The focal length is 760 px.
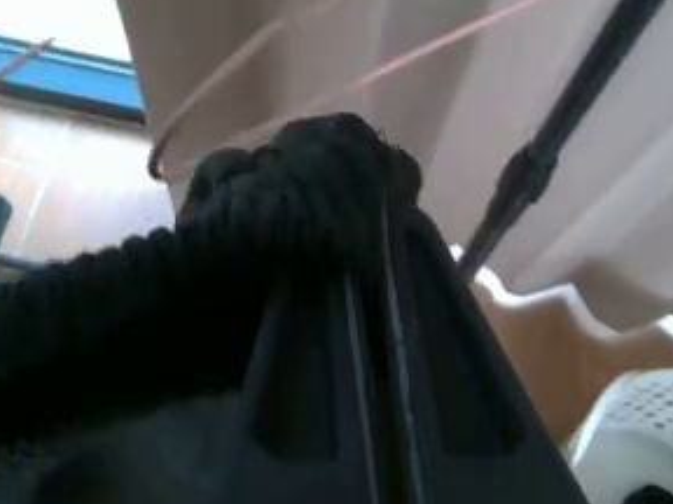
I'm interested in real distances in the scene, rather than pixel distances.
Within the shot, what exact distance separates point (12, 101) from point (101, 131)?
19.0 centimetres

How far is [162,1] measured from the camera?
32.46 inches

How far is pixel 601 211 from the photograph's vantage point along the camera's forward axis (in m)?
1.041

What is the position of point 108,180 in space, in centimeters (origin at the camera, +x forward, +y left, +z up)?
(141.9, 42.8, 13.5)

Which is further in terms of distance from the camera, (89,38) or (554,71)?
(89,38)

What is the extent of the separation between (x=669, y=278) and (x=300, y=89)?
2.117 ft

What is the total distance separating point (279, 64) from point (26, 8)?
701mm

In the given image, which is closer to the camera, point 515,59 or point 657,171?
point 515,59

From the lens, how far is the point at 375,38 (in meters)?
0.863

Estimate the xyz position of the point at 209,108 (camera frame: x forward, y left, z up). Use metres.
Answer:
(1.039, 0.174, 0.198)

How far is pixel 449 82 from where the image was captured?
33.66 inches

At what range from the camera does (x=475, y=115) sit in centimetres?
89.7

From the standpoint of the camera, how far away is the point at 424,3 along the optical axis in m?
0.776

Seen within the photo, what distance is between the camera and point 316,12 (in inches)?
31.45

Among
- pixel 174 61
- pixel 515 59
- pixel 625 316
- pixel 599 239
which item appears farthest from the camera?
pixel 625 316

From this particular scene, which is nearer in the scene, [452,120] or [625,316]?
[452,120]

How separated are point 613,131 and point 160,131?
23.24 inches

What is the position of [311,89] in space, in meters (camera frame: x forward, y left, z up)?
(0.935, 0.030, 0.200)

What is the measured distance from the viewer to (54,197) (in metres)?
1.396

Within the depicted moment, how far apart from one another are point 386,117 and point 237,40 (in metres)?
0.214

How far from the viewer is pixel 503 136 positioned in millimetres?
963

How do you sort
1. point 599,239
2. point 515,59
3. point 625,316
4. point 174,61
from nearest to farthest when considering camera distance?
point 515,59
point 174,61
point 599,239
point 625,316

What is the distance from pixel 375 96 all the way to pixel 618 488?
0.788 meters
